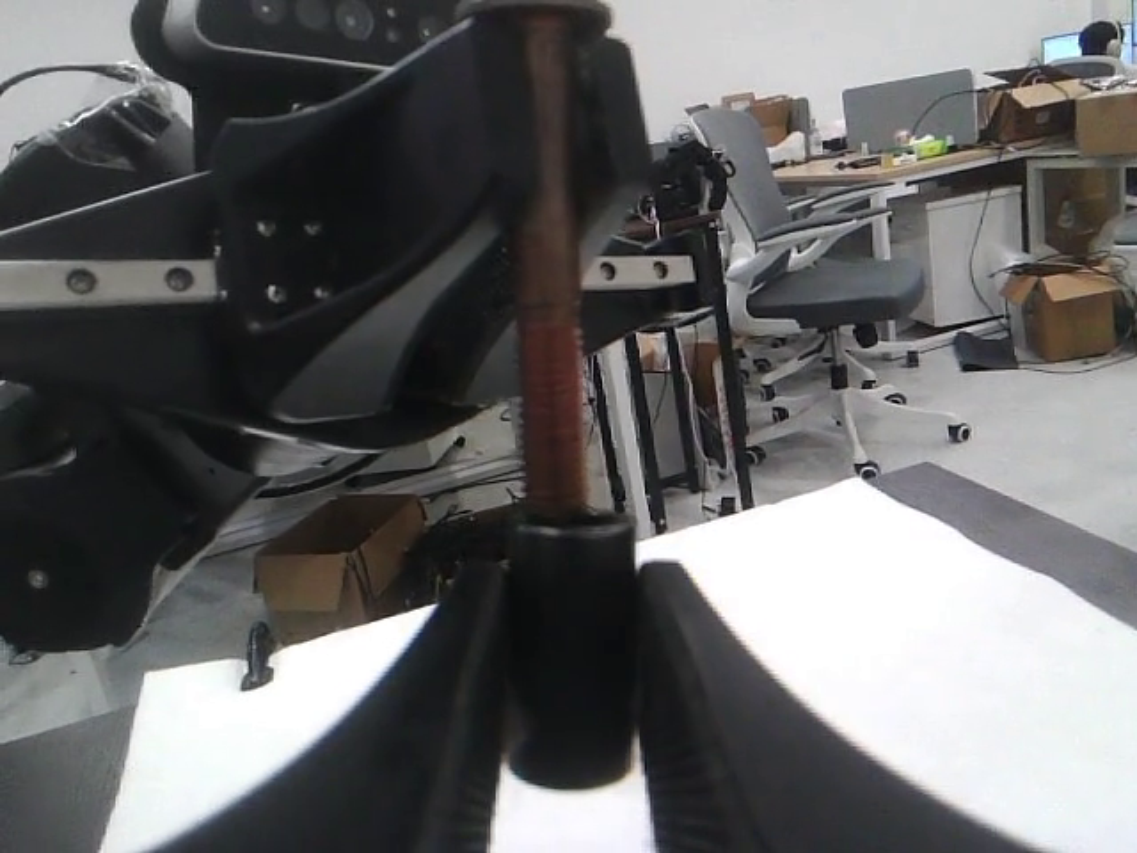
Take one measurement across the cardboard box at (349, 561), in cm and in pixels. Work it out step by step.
Physical span ≈ 38.4 cm
Endpoints: (260, 589), (414, 541)
Span in the image = √((414 - 260)² + (589 - 541)²) = 161 px
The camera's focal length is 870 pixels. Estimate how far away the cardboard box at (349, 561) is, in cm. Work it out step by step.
Depth = focal length · physical span / span in the image = 870 · 38.4 / 161 = 207.5 cm
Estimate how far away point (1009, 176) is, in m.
3.444
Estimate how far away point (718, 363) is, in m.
2.519
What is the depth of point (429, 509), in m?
2.935
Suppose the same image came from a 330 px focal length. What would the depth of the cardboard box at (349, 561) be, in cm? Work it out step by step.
Depth = focal length · physical span / span in the image = 330 · 38.4 / 161 = 78.7 cm
